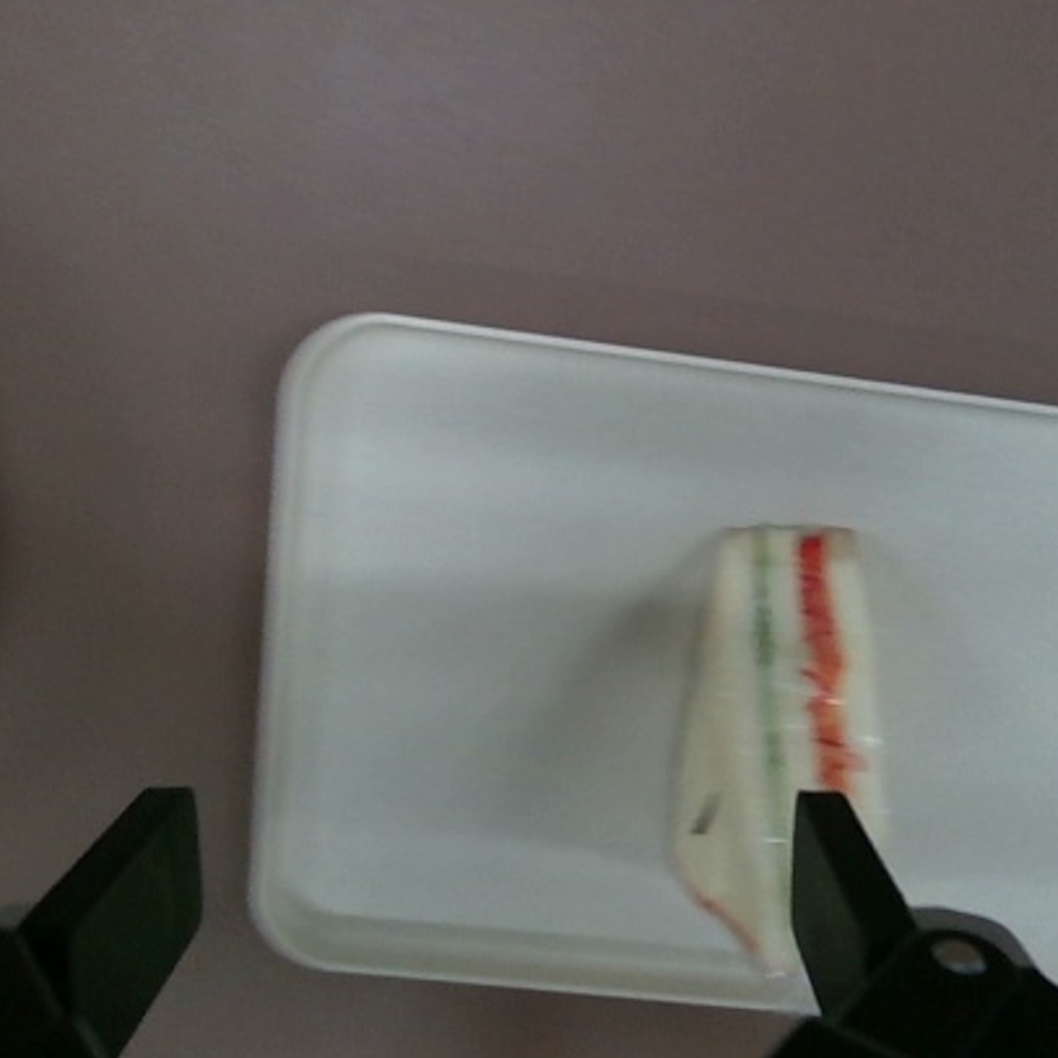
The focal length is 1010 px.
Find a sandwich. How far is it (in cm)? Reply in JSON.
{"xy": [781, 726], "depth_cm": 33.2}
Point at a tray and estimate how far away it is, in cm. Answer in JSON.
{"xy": [469, 619], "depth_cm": 37.8}
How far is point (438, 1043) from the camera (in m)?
0.428
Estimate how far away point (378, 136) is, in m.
0.334
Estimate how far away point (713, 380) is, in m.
0.358
